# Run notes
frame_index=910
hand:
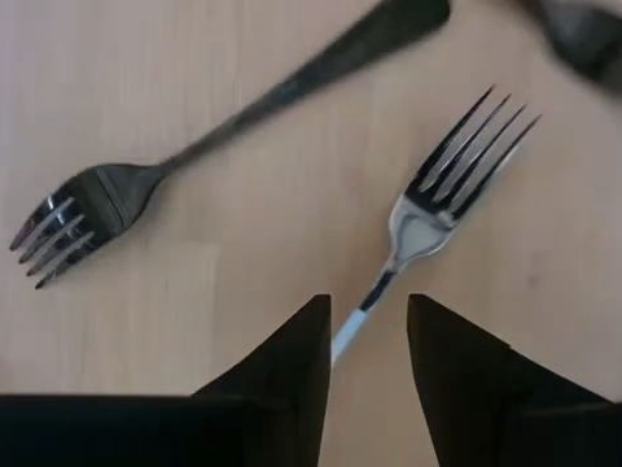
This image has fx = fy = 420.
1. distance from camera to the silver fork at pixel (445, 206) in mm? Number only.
138
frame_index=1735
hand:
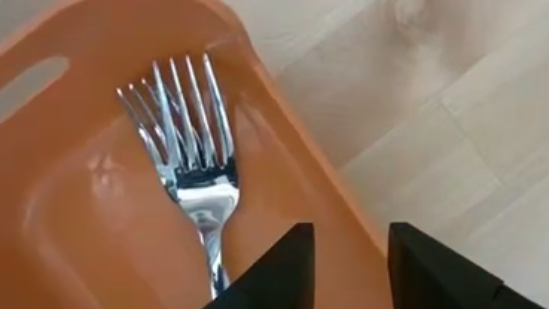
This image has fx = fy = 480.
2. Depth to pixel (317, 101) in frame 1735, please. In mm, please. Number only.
200
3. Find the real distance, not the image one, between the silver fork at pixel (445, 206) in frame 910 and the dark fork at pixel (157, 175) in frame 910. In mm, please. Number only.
98
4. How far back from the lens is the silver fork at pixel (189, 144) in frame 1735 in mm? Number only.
196
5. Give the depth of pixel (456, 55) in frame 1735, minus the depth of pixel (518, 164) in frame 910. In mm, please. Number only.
59
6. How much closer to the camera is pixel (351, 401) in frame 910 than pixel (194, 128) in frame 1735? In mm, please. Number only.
49
